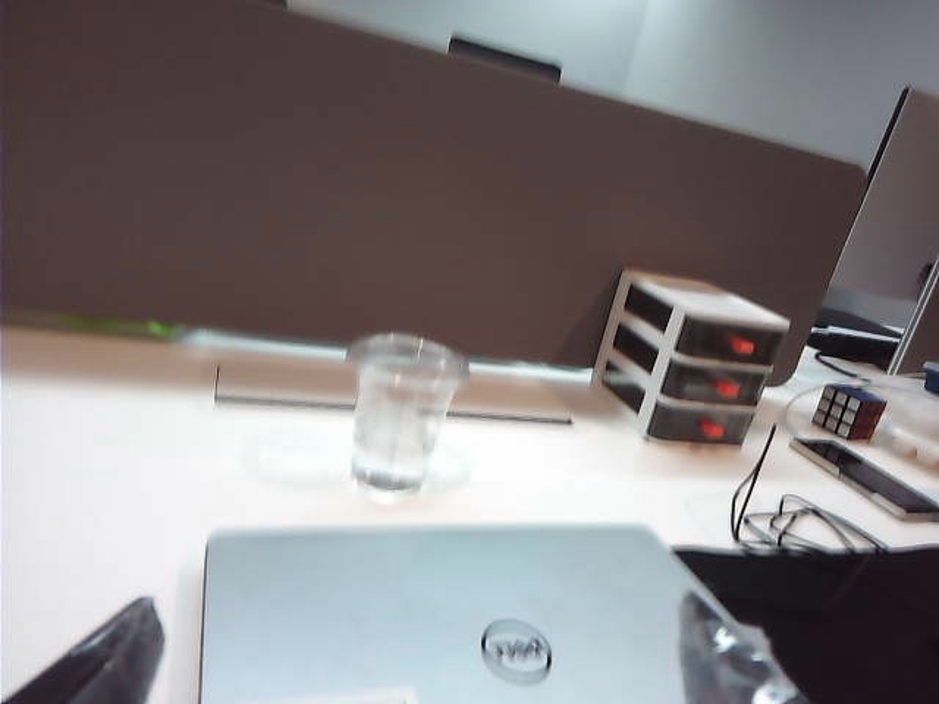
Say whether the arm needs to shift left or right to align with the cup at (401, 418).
My answer: left.
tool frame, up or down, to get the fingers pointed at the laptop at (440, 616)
You'd move down.
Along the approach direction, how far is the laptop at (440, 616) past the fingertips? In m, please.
The laptop at (440, 616) is 0.195 m ahead.
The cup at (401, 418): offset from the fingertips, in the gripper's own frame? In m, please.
Move the gripper 0.054 m left, 0.201 m down and 0.341 m forward.
